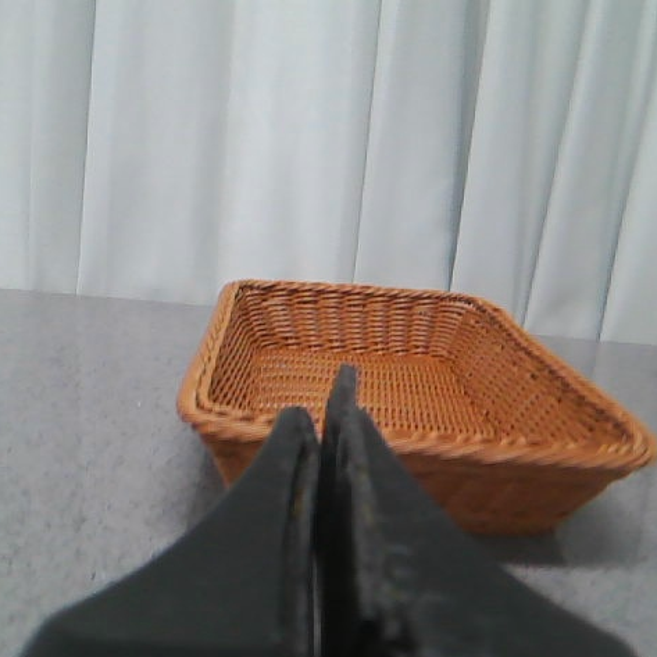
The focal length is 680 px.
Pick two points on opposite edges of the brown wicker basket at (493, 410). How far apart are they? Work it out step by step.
Actual size ≈ 24.8 cm
Edges: (194, 358), (656, 450)
Apparent size = √((656 - 194)² + (450 - 358)²) = 471 px
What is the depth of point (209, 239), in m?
0.795
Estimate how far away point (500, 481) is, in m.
0.326
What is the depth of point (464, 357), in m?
0.590
